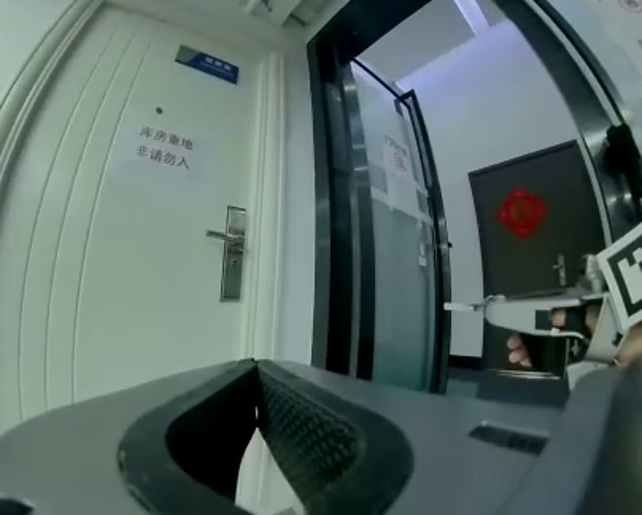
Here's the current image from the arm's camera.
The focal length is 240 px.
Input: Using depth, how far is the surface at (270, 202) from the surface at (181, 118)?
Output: about 0.477 metres
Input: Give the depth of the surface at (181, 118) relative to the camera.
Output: about 0.699 metres
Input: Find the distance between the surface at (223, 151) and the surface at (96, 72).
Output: about 0.595 metres
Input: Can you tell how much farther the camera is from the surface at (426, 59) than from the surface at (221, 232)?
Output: about 2.471 metres
